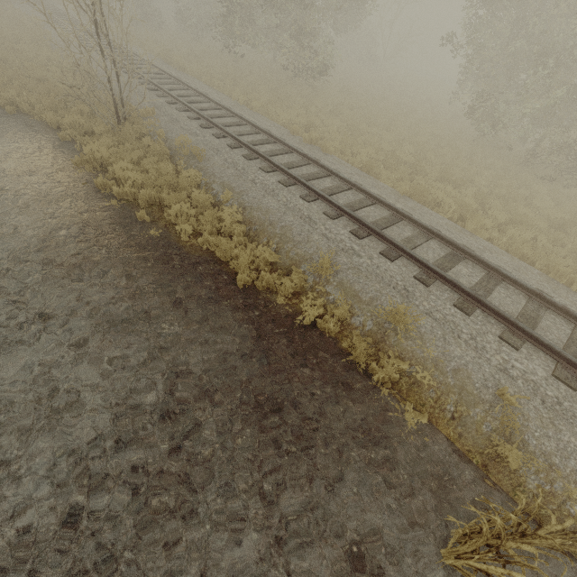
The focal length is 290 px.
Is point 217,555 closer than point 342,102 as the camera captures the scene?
Yes

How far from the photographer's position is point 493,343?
5.57 m

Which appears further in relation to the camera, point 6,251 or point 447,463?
point 6,251

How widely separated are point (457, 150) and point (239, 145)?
10999mm

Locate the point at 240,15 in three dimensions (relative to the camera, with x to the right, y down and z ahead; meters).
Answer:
(-3.14, -17.77, 18.80)

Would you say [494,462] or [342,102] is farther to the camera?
[342,102]

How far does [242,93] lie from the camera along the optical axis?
57.4ft

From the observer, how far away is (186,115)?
11.8 metres

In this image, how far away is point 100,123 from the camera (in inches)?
423

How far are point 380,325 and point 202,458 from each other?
12.7 ft

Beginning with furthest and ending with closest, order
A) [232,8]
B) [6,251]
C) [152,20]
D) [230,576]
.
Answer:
[152,20] → [232,8] → [6,251] → [230,576]

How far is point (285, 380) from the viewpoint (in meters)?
5.16

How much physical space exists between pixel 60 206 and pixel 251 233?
5.06m

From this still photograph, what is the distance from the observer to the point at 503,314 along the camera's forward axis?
230 inches

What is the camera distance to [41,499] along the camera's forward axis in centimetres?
362

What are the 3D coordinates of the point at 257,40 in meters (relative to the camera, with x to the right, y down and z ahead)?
(-1.99, -15.89, 18.45)

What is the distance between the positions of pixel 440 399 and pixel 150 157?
35.3ft

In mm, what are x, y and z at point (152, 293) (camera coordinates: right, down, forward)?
(-2860, 105, 6082)

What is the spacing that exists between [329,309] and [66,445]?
4.82 meters

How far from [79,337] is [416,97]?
29.8 m

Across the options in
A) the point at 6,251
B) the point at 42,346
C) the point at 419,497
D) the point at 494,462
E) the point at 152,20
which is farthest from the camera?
the point at 152,20

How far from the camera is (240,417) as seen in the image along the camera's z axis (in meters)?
4.62

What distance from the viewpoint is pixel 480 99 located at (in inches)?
624
